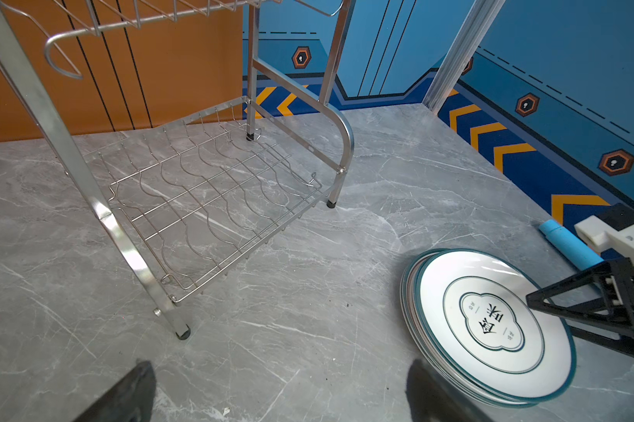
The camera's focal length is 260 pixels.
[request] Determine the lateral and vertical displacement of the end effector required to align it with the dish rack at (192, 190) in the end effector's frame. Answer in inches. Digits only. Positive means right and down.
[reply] (-6.0, 2.5)
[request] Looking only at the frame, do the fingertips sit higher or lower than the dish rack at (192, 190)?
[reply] lower
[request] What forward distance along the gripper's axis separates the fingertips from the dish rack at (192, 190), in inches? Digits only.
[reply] 14.8
